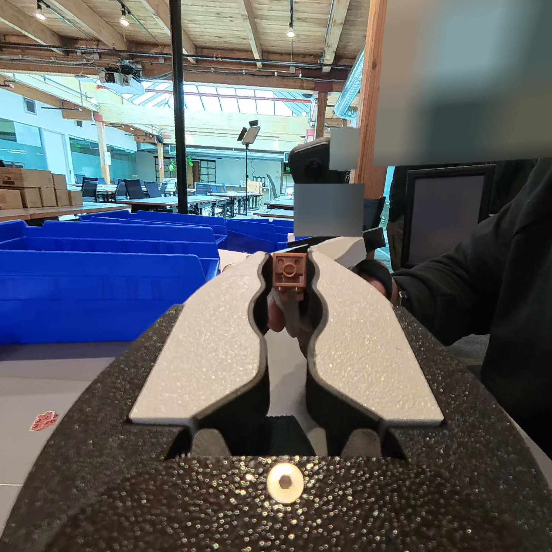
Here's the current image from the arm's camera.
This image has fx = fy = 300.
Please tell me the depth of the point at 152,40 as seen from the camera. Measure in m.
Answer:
Roughly 5.080 meters.
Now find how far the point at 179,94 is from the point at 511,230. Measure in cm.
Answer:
That's roughly 154.4 centimeters.
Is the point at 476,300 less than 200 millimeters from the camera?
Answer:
No
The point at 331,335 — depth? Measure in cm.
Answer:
The camera is 8.2 centimeters from the point at 331,335.
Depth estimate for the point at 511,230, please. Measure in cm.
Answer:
It's 33.3 centimeters away.
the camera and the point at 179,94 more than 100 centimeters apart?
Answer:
Yes
